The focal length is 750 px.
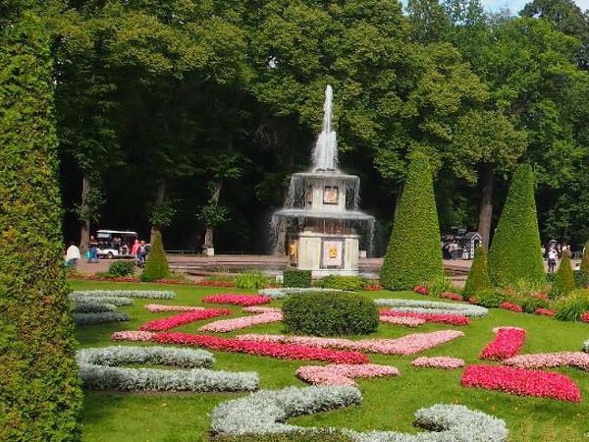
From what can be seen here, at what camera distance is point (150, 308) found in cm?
1877

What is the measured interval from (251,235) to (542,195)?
83.0ft

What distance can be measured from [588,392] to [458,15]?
4798cm

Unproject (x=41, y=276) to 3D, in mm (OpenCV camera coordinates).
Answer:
(-2135, 469, 6374)

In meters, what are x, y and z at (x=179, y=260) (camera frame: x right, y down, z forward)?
(-5.81, 2.00, 38.01)

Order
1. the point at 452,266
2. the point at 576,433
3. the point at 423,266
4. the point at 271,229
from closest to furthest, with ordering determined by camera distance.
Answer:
the point at 576,433, the point at 423,266, the point at 452,266, the point at 271,229

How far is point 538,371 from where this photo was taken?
12.0 m

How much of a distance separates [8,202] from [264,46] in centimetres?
3968

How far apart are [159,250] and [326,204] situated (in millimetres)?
7299

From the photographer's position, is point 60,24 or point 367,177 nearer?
point 60,24

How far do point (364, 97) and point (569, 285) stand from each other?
80.8 feet

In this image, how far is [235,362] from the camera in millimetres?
12697

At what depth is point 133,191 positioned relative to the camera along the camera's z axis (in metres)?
48.0

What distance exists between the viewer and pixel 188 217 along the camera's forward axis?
50.5m

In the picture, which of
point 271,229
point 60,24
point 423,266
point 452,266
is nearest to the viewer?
point 423,266

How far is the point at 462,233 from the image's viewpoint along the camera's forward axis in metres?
61.1

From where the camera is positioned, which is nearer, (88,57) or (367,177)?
(88,57)

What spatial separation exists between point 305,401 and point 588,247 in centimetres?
2540

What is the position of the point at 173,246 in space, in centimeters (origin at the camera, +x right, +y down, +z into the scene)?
(-845, 174, 5257)

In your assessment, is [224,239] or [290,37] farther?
[224,239]

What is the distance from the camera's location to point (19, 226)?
20.7ft

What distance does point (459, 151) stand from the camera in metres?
46.4

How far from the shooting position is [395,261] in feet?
85.7
